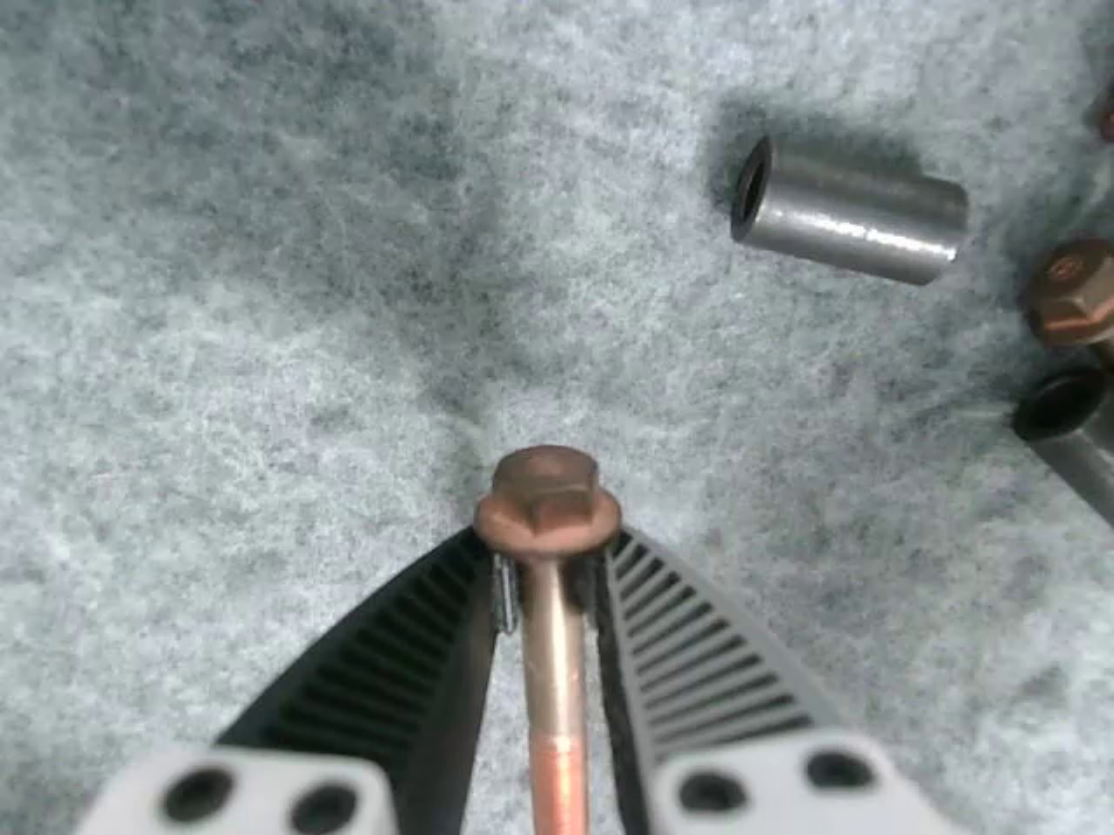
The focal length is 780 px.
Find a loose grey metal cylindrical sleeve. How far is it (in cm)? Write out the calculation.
Position in the image: (848, 209)
Edges: (737, 183), (959, 243)
Span in the image = √((959 − 737)² + (243 − 183)²) = 230 px
Actual span ≈ 3.7 cm
Depth = focal length × actual span / span in the image = 780 × 3.7 / 230 = 12.5 cm
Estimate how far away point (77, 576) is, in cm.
15.7
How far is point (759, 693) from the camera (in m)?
0.084
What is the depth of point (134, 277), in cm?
13.9
